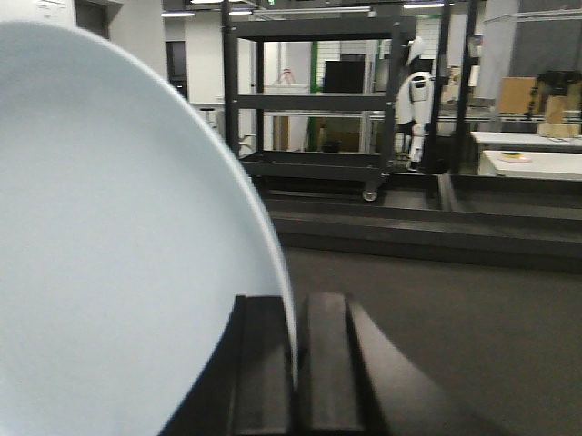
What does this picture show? A large, smooth, pale rounded object, probably a plate, is close to the camera at the left, with a dark surface and a room with black metal racks behind it.
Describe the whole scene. A pale, smooth object with a curved edge fills much of the left side, next to dark gripper parts at the bottom. Beyond it is a dark grey surface, and further back are black metal frames, a white robot-like device and a light-topped table with brown boxes at the right. The room has pale walls and looks like a workshop or lab.
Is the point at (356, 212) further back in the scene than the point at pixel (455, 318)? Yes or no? yes
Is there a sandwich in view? No, there isn't.
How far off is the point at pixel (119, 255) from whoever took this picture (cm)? 14.4 cm
